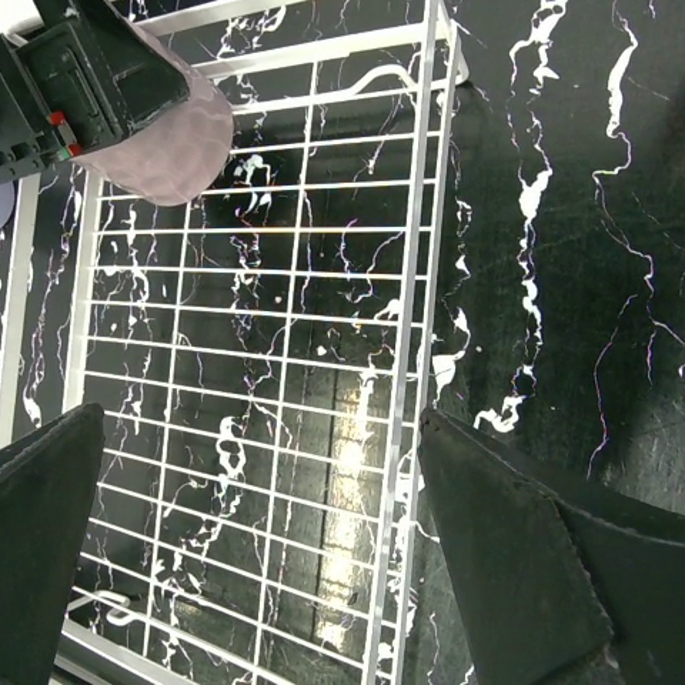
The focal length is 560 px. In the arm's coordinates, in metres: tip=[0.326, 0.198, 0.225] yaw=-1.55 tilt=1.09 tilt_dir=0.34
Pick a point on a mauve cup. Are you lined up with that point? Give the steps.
Mauve cup: at (170, 160)
Spot straight below the gripper: (387, 420)
Error right in the picture ≈ -0.124 m
Error up in the picture ≈ 0.150 m
Picture right, in the arm's axes = (cos(yaw), sin(yaw)) = (cos(-1.55), sin(-1.55)) = (0.021, -1.000)
Picture up, in the arm's axes = (-sin(yaw), cos(yaw)) = (1.000, 0.021)
Move = error right × picture right + error up × picture up = -0.124 × (0.021, -1.000) + 0.150 × (1.000, 0.021) = (0.147, 0.127) m
Goal = tip + move = (0.326, 0.198) + (0.147, 0.127) = (0.473, 0.325) m
Length of the move = √(0.147² + 0.127²) = 0.194 m
Lined up (within 0.02 m)? 0.194 ≥ 0.02, so no
